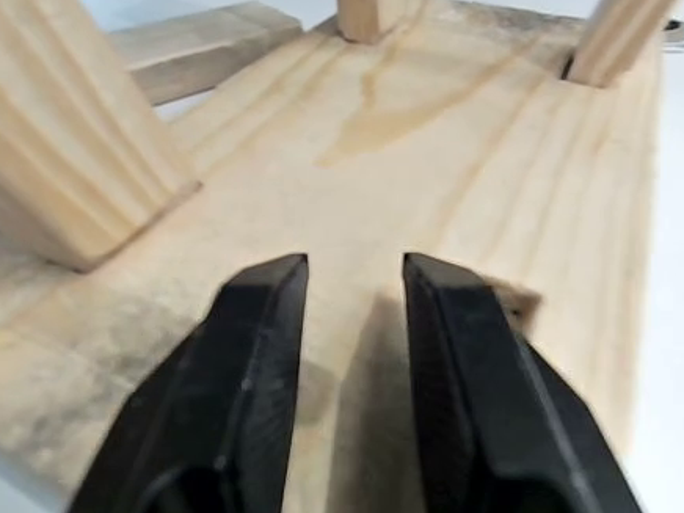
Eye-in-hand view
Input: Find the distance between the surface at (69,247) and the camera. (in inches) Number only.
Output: 4.3
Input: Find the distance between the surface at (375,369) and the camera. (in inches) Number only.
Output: 4.0
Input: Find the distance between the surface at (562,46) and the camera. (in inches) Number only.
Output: 8.2
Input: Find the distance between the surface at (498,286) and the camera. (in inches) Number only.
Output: 4.6
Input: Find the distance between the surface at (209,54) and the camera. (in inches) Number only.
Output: 8.3
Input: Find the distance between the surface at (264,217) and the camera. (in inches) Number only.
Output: 5.1
